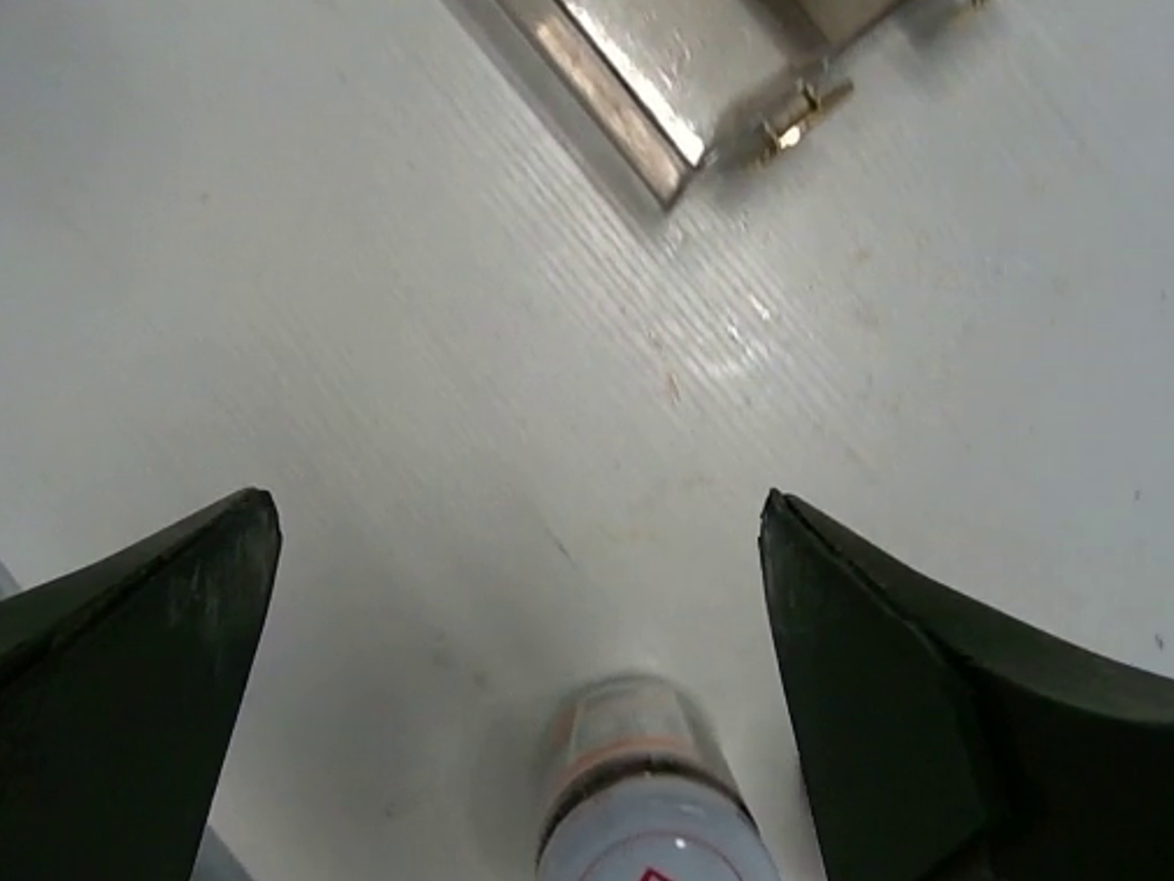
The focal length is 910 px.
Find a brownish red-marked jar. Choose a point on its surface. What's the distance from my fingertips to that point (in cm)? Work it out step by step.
Where the fingertips would meet: at (517, 512), depth: about 14.9 cm
Brownish red-marked jar: at (656, 863), depth: about 21.8 cm
Ahead = object depth - fingertip depth = 21.8 - 14.9 = 6.9 cm
Right of the fingertips: about 3.0 cm
Down from the fingertips: about 9.2 cm
Straight-line distance = sqrt(ahead^2 + right^2 + down^2) = sqrt(6.9^2 + 3.0^2 + 9.2^2) = 11.9 cm
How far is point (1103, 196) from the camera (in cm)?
31.1
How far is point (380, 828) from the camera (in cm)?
31.3
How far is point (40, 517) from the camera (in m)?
0.312
